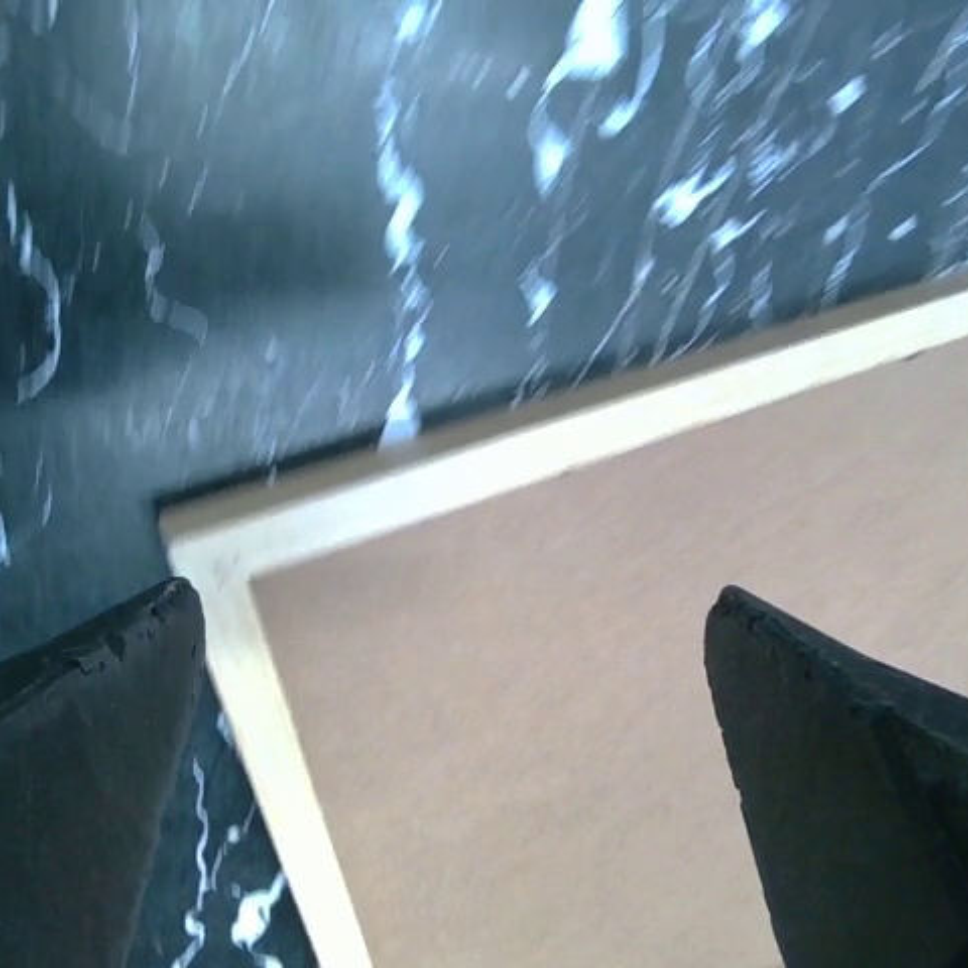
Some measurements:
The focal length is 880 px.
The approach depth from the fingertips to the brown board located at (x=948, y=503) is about twelve centimetres.
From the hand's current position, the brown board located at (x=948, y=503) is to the right.
